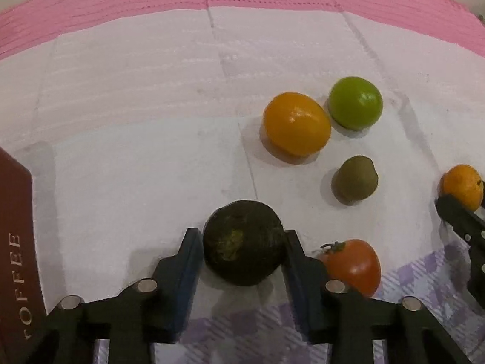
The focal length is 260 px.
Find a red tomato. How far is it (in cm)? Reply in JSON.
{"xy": [353, 262], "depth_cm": 10.5}
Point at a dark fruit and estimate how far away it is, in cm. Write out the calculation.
Location: (244, 237)
Endpoints: (203, 243), (285, 243)
Size in the image = 285 - 203 = 82 px
Real size: about 3.6 cm
Depth = focal length * real size / size in the image = 260 * 3.6 / 82 = 11.4 cm
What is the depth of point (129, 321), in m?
0.060
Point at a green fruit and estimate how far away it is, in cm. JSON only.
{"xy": [355, 101], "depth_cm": 14.5}
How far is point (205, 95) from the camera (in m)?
0.169
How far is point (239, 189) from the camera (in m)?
0.144
